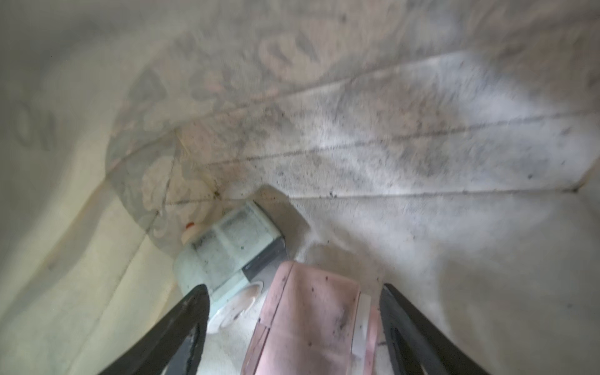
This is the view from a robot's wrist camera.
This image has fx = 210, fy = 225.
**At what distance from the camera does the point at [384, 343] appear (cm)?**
15.2

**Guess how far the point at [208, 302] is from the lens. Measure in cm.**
9.3

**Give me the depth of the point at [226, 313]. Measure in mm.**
158

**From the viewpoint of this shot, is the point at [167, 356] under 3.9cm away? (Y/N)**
N

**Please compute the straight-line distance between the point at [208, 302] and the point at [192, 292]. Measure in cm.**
0.9

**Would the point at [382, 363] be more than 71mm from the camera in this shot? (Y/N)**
Y

